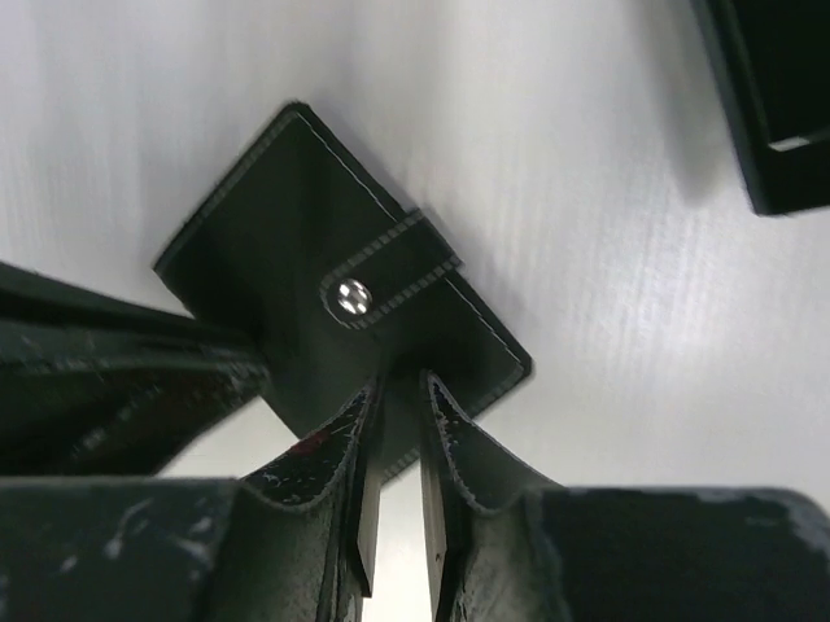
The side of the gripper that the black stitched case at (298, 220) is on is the left.
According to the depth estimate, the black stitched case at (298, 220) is 15.2cm from the camera.
